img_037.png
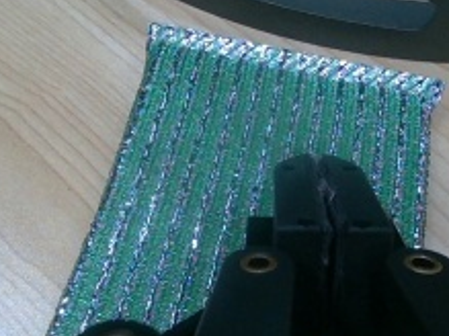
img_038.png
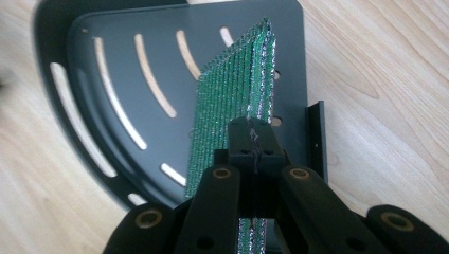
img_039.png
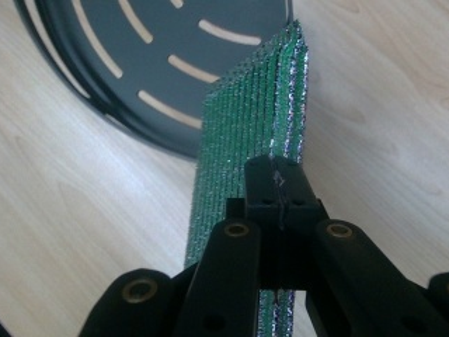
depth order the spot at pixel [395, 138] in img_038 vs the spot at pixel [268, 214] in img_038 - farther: The spot at pixel [395, 138] in img_038.
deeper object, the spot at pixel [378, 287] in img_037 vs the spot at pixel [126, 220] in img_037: The spot at pixel [126, 220] in img_037.
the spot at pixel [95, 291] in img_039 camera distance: 272 millimeters.
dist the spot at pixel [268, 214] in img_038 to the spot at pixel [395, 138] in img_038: 171 millimeters.
